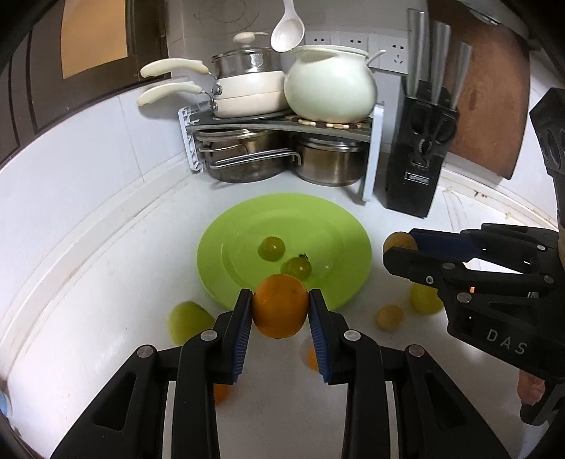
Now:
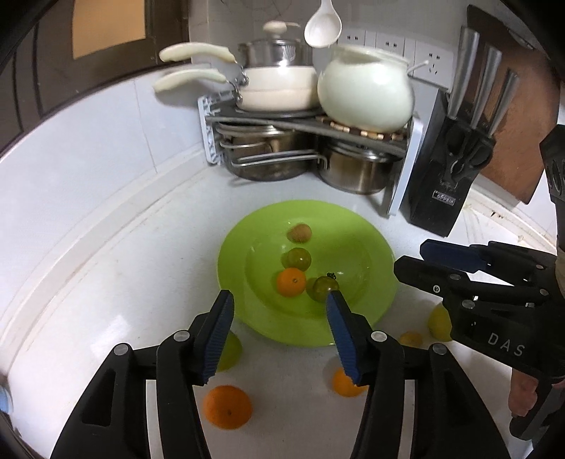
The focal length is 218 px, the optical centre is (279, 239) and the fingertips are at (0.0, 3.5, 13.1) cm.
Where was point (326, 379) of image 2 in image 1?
[303, 356]
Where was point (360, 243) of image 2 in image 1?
[334, 228]
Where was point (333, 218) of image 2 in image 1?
[307, 207]
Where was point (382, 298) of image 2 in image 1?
[357, 277]
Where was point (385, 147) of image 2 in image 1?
[352, 135]
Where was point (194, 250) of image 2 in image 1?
[178, 247]
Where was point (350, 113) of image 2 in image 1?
[314, 108]
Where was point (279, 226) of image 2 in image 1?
[257, 219]
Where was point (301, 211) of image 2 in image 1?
[277, 204]
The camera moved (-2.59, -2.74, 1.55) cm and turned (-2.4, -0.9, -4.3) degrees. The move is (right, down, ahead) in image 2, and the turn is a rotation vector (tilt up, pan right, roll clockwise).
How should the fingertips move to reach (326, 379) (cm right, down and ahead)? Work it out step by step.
In image 1: (303, 356)
Lens distortion: too large to triangulate
Depth ≈ 17.2 cm
Right of the camera ≈ 4.4 cm
Down from the camera ≈ 13.2 cm
Offset = (right, down, depth) - fingertips = (4.4, 13.2, 17.2) - (0.0, 3.5, 13.1) = (4.4, 9.7, 4.1) cm
Between the fingers? no
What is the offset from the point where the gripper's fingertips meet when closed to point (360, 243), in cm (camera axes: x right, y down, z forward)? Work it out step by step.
In image 1: (334, 228)
Lens distortion: too large to triangulate
Depth ≈ 28.0 cm
Right of the camera ≈ 10.9 cm
Down from the camera ≈ 0.6 cm
Offset = (right, down, depth) - fingertips = (10.9, 0.6, 28.0) - (0.0, 3.5, 13.1) = (10.9, -2.9, 14.9) cm
Between the fingers? no
